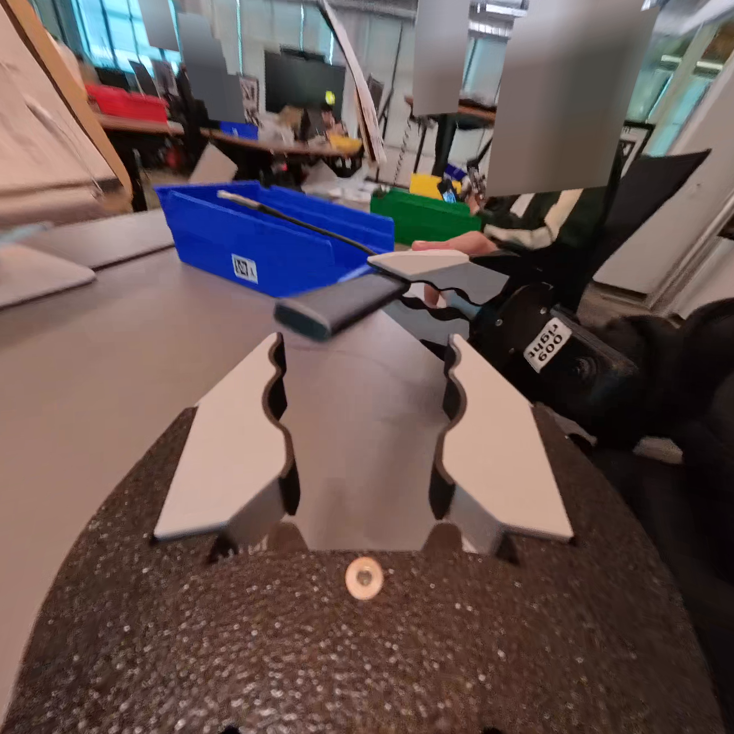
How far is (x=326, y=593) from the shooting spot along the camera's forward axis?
0.158ft

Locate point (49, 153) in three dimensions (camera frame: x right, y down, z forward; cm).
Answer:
(-32.2, -21.6, 31.3)

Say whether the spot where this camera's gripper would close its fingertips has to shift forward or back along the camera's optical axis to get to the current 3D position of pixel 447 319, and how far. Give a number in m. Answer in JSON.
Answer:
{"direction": "forward", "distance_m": 0.069}

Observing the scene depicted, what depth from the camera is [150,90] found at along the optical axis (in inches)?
156.49

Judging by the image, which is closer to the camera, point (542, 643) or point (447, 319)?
point (542, 643)

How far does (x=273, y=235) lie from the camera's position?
377 mm

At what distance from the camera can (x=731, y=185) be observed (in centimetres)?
284.5

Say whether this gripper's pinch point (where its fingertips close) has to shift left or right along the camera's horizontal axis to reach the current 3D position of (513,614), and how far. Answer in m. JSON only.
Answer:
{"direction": "right", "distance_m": 0.022}

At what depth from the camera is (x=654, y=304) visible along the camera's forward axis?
3.283 meters

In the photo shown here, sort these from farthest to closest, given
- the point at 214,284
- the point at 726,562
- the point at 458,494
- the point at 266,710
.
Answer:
the point at 214,284, the point at 726,562, the point at 458,494, the point at 266,710

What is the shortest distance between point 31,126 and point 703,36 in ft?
18.892

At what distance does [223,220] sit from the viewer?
39.7 centimetres

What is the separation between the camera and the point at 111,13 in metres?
4.468

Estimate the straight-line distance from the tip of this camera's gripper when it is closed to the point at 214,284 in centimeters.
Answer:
38.1

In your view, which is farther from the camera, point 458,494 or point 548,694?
point 458,494

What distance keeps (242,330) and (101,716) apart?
35.6 centimetres

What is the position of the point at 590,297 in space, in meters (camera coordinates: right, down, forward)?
(2.366, -0.733, 3.255)

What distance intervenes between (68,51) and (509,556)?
2859 mm

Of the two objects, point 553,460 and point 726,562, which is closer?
point 553,460

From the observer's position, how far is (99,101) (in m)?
1.594

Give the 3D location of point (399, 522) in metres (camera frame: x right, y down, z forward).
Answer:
(0.022, 0.108, 0.213)

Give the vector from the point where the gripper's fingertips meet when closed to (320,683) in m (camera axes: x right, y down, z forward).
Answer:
(-0.006, 0.055, -0.113)

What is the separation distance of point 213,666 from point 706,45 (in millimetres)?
5818

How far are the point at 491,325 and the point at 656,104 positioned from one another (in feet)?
18.541

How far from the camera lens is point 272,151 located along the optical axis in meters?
3.058

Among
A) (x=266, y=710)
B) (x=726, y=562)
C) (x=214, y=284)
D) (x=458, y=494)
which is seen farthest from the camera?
(x=214, y=284)

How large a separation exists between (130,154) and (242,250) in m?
2.262
